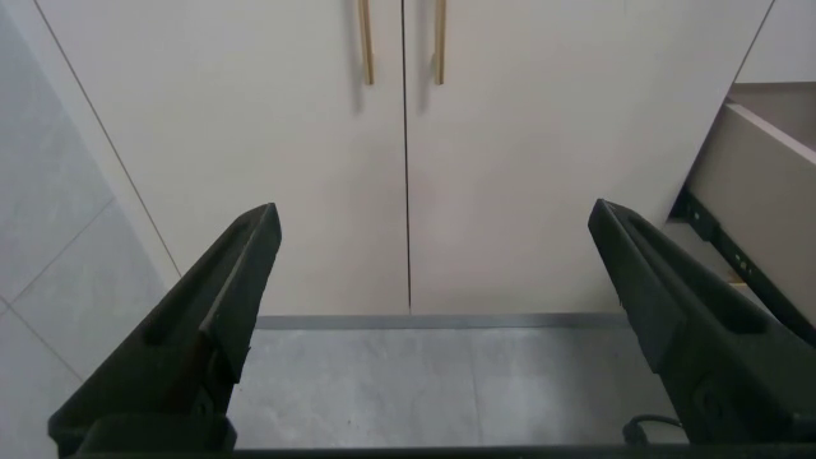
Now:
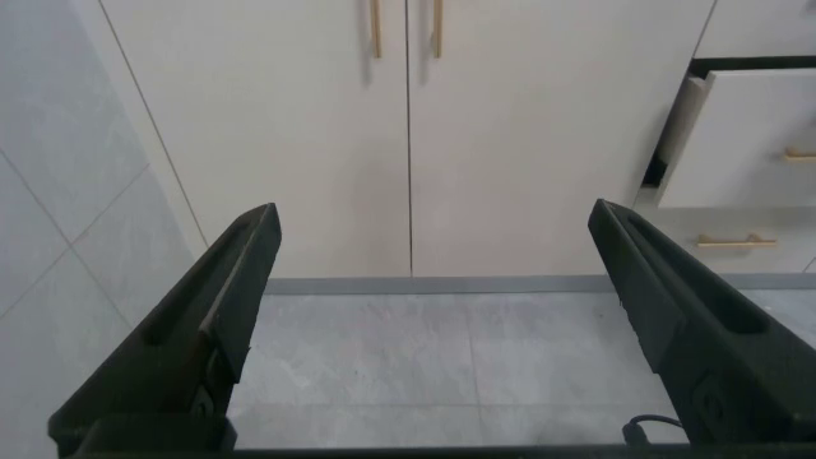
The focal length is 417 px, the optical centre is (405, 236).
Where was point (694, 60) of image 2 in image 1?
[734, 85]
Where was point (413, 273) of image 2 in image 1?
[412, 311]
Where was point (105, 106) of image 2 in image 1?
[56, 137]
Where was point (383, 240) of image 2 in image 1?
[378, 277]
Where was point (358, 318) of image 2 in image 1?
[352, 356]
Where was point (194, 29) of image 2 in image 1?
[156, 51]
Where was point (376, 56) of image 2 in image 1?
[368, 83]
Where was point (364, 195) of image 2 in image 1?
[356, 231]
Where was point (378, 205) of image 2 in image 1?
[372, 241]
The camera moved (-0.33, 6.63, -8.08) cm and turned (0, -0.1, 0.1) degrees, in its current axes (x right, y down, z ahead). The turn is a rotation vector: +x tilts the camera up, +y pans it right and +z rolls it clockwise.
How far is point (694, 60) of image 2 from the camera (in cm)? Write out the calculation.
Match in image 1: (734, 85)
Lens distortion: too large to triangulate
Depth ≈ 61.5 cm
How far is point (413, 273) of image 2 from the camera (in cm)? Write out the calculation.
Match in image 1: (412, 311)
Lens distortion: small
With the camera's turn undone = (412, 311) rotated by (0, 0.1, -0.1) degrees = (413, 311)
Parallax in y = 311 − 273 = 38 px
Pixels from centre = 311 − 236 = 75 px
Depth = (focal length × move down − pixels from centre × move ahead) / parallax = (417 × 6.63 − 75 × (-8.08)) / 38 = (2764.71 − (-606)) / 38 = 3370.71 / 38 = 88.7 cm
